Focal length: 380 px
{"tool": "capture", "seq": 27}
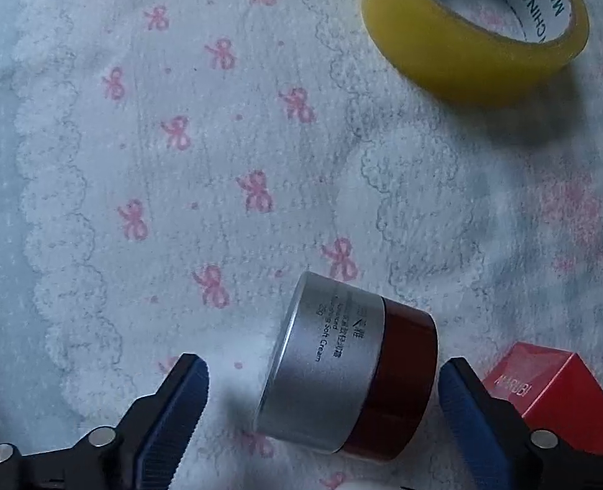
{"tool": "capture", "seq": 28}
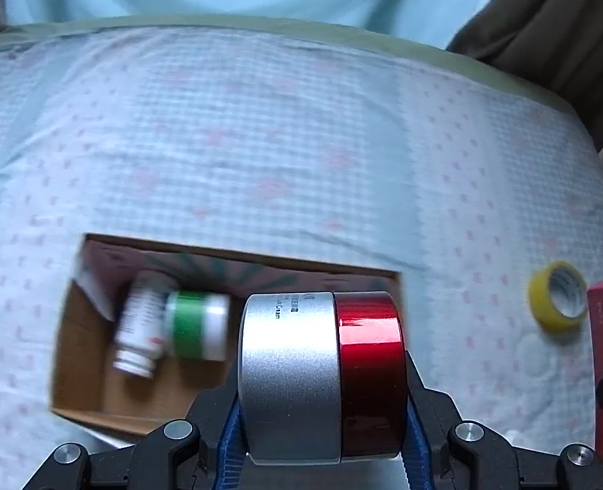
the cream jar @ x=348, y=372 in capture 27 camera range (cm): 8
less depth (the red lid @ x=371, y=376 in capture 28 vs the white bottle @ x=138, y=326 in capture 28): red lid
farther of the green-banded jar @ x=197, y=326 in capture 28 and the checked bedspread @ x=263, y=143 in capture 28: checked bedspread
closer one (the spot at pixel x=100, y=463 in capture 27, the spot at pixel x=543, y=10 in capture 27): spot at pixel x=100, y=463 in capture 27
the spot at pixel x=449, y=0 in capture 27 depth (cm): 14
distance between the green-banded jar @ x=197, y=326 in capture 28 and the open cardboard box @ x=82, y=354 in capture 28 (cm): 12
